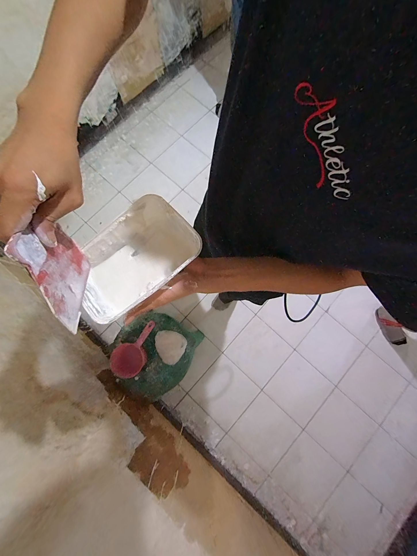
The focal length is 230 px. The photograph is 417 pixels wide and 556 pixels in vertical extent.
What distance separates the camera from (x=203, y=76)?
1812 millimetres

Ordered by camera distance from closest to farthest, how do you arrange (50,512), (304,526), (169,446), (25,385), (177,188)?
(50,512)
(25,385)
(169,446)
(304,526)
(177,188)

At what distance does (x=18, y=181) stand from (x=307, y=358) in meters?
1.697

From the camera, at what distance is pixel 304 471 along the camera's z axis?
4.184ft

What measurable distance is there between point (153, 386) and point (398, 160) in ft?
3.727

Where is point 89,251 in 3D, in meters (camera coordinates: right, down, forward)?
(-0.168, -0.038, 0.325)

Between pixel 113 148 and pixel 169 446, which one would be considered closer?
pixel 169 446

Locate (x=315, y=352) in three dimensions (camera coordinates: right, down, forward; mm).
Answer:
(723, 498, 1544)

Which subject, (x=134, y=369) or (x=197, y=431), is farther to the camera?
(x=197, y=431)

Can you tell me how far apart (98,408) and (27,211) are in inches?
35.47

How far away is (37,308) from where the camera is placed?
3.477 ft

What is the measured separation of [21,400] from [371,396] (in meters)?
1.777

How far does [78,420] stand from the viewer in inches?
28.84

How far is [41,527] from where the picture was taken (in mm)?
440

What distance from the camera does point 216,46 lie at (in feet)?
5.963

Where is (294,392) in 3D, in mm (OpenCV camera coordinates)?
(540, 717, 1438)

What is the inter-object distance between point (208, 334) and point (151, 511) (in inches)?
31.90

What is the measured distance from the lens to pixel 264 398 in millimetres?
1474

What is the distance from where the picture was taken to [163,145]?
5.490 ft

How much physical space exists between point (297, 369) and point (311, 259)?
135.9 cm

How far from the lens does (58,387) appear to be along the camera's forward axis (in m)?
0.806

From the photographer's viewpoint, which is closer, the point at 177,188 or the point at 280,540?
the point at 280,540

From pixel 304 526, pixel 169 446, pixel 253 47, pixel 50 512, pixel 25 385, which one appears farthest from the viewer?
pixel 304 526
